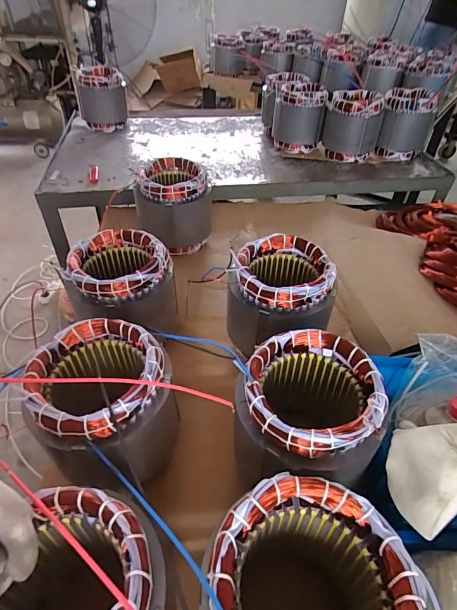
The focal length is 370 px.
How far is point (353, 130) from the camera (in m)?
1.04
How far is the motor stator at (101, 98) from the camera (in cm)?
120.1
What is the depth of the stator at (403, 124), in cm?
111.7
